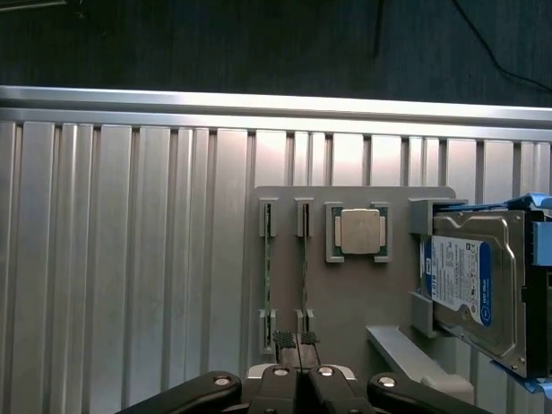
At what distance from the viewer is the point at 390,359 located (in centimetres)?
28.8

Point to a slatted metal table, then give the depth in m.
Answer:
[125,261], 0.357 m

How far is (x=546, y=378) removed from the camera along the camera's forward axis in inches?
8.01

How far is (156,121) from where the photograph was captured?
362 millimetres

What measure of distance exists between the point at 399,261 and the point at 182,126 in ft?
0.853

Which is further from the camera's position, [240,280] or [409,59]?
[409,59]

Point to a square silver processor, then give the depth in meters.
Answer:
[360,230], 0.341 meters

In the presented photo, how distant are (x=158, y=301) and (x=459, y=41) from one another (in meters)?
1.382

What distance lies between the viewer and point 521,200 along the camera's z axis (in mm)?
216

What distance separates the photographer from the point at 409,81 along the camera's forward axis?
49.05 inches

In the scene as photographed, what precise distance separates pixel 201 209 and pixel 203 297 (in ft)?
0.295

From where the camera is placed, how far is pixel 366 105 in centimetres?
36.7

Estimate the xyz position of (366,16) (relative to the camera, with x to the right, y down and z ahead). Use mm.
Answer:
(323, -677, 1250)

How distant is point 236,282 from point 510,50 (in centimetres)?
143.2

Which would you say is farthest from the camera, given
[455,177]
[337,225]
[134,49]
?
[134,49]

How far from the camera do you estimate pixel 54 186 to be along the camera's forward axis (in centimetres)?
36.0

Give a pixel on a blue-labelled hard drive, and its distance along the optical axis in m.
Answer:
(470, 288), 0.259 m

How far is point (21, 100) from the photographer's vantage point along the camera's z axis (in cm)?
35.9

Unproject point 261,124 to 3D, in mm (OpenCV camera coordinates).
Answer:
(-15, -85, 365)

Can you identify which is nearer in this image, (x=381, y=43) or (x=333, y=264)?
(x=333, y=264)
